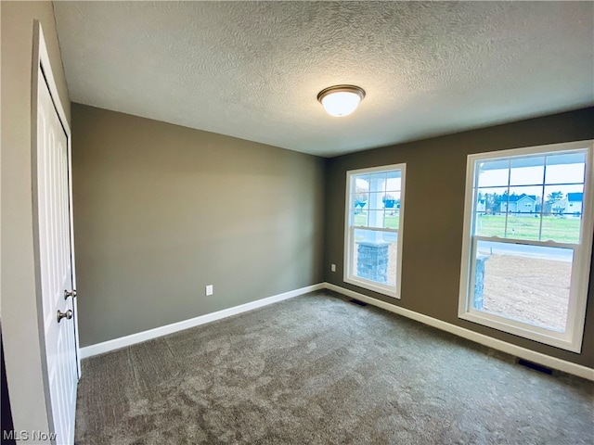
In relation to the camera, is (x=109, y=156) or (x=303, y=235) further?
(x=303, y=235)

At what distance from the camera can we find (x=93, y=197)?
7.91 ft

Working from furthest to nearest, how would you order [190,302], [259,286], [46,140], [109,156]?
[259,286] → [190,302] → [109,156] → [46,140]

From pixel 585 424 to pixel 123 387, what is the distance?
338 cm

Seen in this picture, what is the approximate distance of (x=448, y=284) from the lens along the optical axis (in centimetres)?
311

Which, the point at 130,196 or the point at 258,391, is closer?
the point at 258,391

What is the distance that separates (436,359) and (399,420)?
977mm

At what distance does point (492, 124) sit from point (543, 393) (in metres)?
2.48

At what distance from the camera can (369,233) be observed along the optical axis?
411 cm

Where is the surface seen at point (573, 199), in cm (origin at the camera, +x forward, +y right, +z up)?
(234, 250, 21)

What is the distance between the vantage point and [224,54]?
157 cm

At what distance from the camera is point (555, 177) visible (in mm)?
2436

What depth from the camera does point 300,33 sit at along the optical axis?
1.38m

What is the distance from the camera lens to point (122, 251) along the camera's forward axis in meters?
2.59

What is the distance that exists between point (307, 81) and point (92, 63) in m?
1.42

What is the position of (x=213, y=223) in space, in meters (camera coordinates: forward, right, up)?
(3.22, -1.03, -0.02)

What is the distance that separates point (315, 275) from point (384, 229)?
1459 millimetres

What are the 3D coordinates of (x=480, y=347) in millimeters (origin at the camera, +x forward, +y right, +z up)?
(2773, 1964, -1337)

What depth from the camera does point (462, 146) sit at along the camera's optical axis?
2957 millimetres

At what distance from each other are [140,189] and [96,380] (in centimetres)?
172

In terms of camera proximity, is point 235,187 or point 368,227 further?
point 368,227

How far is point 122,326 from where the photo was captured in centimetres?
262

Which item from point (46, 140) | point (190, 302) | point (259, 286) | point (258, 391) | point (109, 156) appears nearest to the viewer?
point (46, 140)
